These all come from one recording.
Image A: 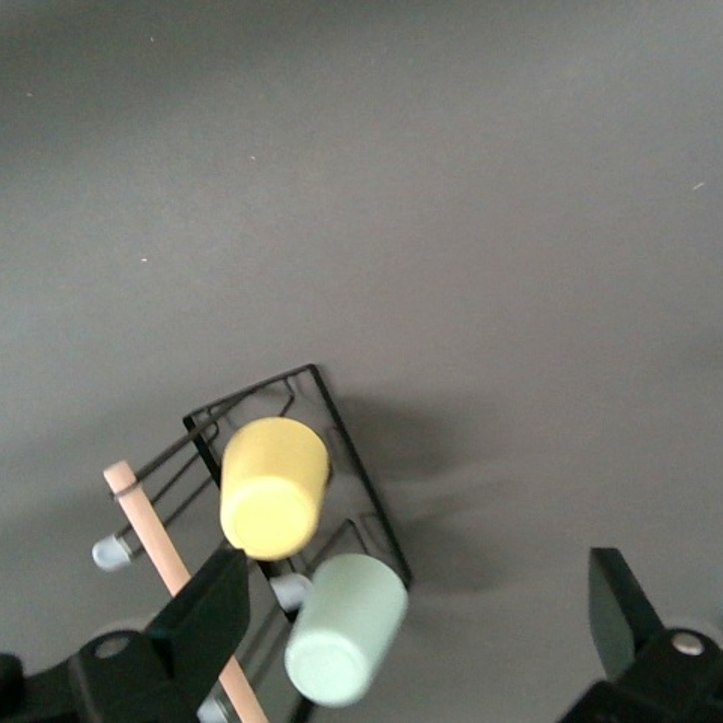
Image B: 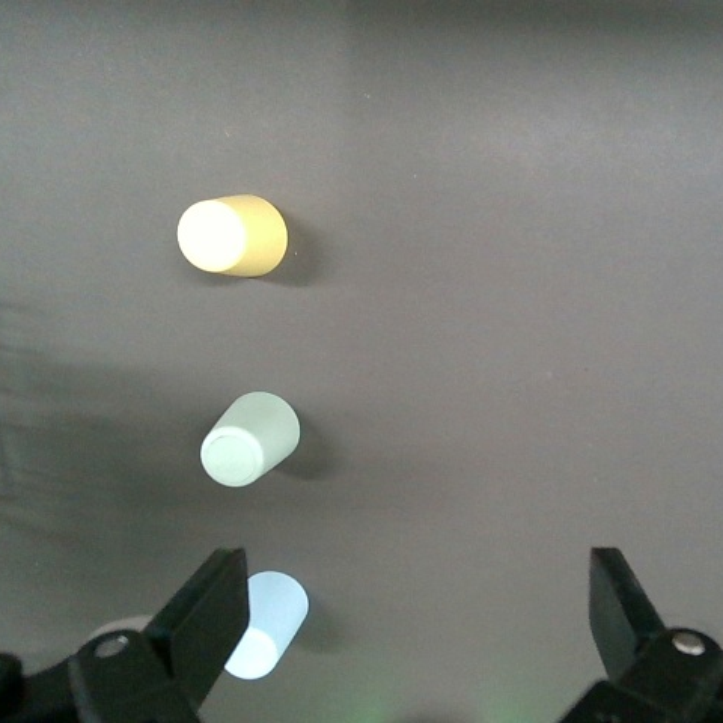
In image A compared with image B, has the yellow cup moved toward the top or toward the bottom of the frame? Toward the bottom.
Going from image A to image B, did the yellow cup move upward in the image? Yes.
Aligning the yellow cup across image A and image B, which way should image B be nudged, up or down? Down.
